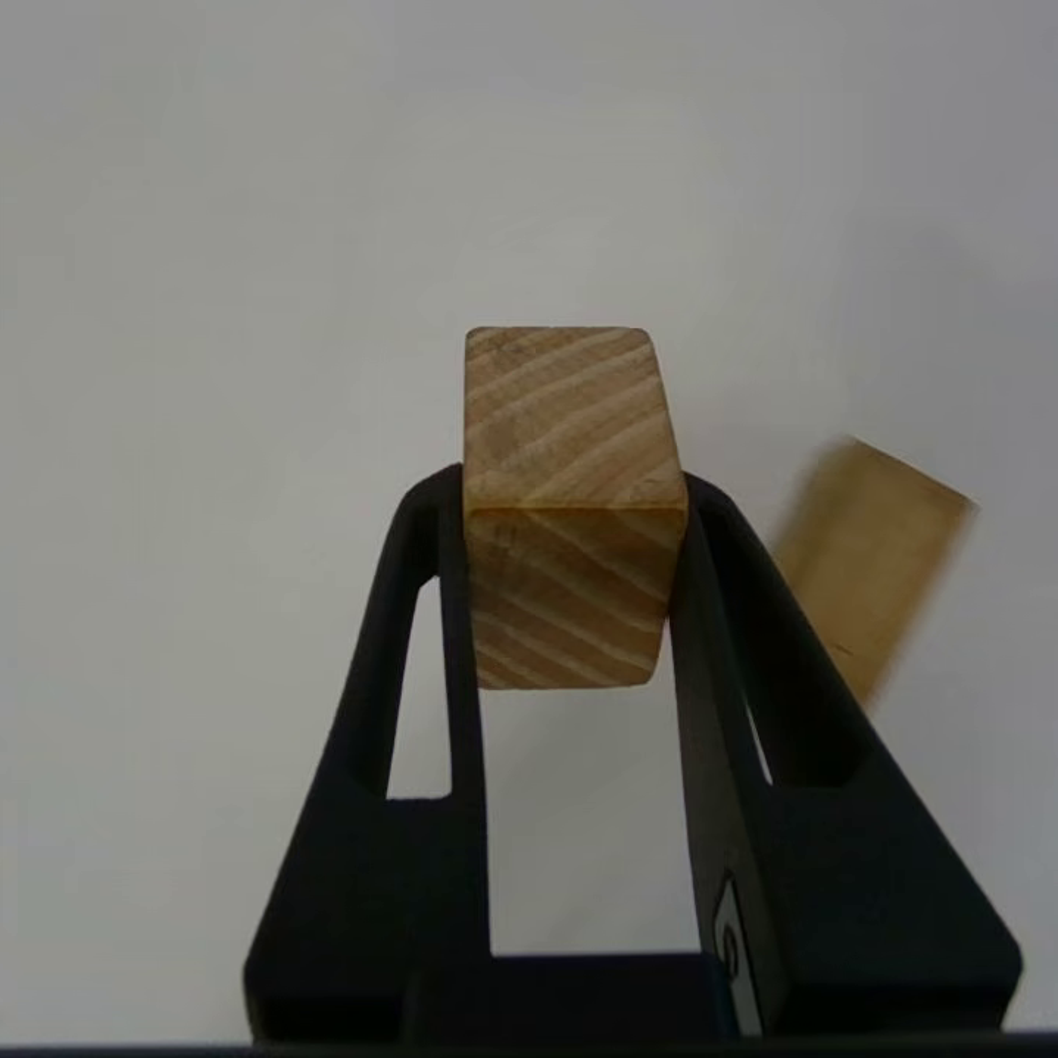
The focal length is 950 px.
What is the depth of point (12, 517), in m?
0.27
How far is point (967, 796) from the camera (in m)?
0.27
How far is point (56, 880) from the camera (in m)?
0.27
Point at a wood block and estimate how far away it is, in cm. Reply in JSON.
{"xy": [574, 498], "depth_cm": 10.5}
